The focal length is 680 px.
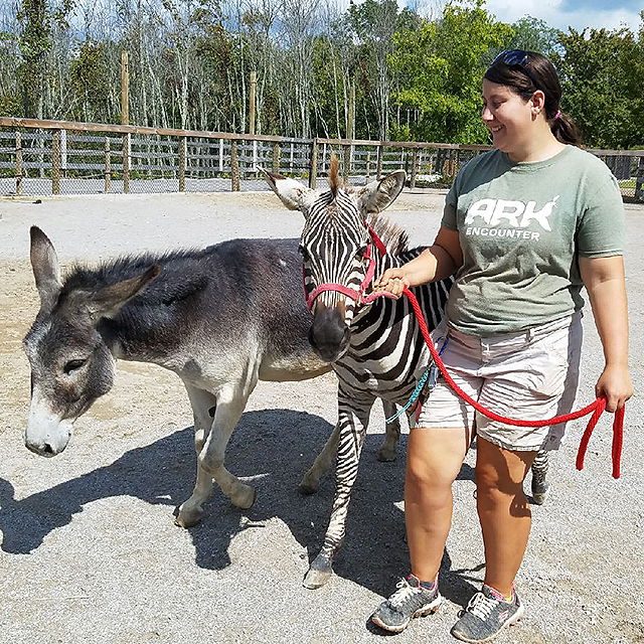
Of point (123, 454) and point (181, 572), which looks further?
point (123, 454)

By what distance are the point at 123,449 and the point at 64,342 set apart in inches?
70.3

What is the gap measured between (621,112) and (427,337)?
140 ft

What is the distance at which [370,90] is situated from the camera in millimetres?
54875

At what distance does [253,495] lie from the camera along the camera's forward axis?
4156 millimetres

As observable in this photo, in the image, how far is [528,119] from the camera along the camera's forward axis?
2588 mm

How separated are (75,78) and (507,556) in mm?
42055

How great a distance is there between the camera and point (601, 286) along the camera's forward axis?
102 inches

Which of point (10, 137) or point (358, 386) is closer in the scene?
point (358, 386)

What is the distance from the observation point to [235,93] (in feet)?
156

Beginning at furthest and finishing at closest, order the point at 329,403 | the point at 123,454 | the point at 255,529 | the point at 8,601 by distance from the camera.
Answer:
the point at 329,403 > the point at 123,454 > the point at 255,529 > the point at 8,601

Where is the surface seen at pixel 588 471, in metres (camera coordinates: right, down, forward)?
(1.84, 1.03, 4.70)

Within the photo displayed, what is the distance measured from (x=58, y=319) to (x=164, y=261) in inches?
30.2

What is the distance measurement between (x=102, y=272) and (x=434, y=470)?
2081 mm

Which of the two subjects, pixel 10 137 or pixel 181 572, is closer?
pixel 181 572

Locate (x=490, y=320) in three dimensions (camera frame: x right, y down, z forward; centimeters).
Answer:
(68, -1, 275)

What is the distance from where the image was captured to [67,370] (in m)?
3.41

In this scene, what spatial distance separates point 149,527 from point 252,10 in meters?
49.7

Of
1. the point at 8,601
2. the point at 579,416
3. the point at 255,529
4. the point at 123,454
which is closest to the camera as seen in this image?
the point at 579,416

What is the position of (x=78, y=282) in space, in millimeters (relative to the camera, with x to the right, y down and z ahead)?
(-1276, -209, 3570)

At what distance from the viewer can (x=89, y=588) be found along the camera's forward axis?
335 cm

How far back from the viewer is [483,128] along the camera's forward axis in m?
40.9

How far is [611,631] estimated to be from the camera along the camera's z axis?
3.09 metres
